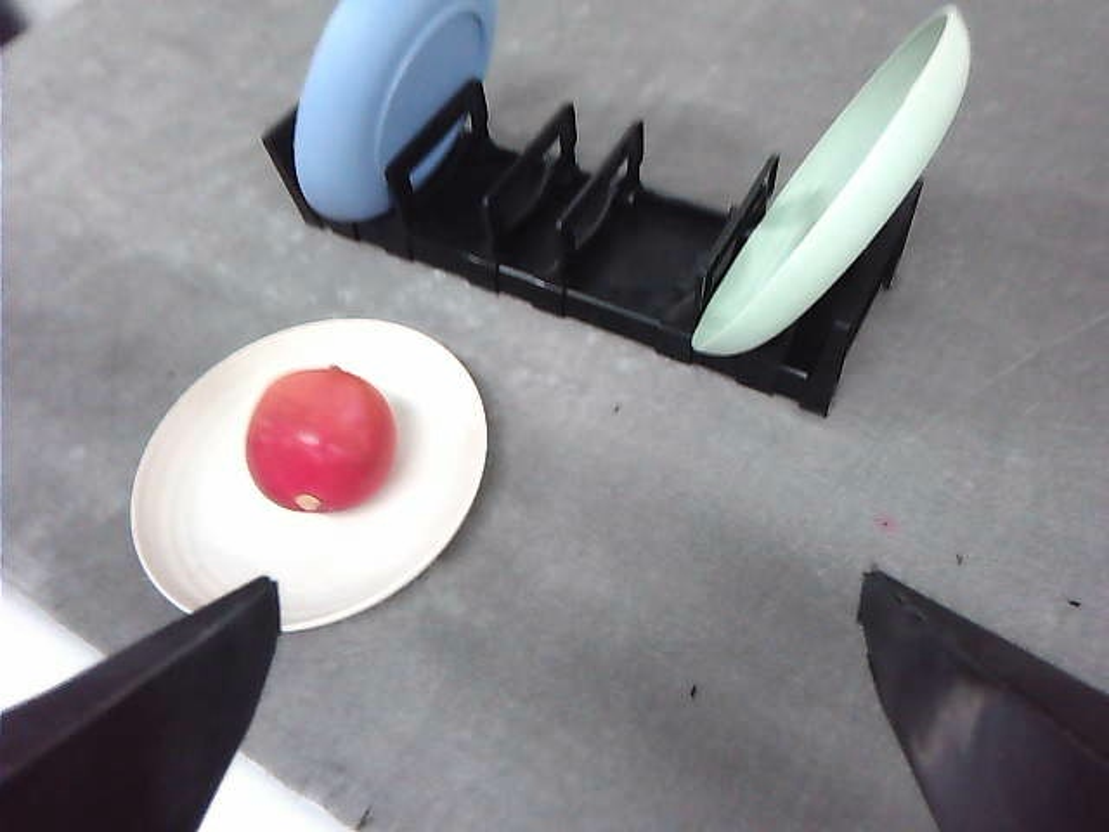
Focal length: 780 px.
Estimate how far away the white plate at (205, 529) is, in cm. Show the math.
True size ≈ 20.2 cm
Edges: (140, 560), (478, 391)
Apparent size = √((478 − 140)² + (560 − 391)²) = 378 px
Distance = focal length × true size / apparent size = 780 × 20.2 / 378 = 41.7 cm
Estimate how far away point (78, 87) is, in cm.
73.7
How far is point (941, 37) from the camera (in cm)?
34.5
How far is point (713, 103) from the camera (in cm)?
62.0
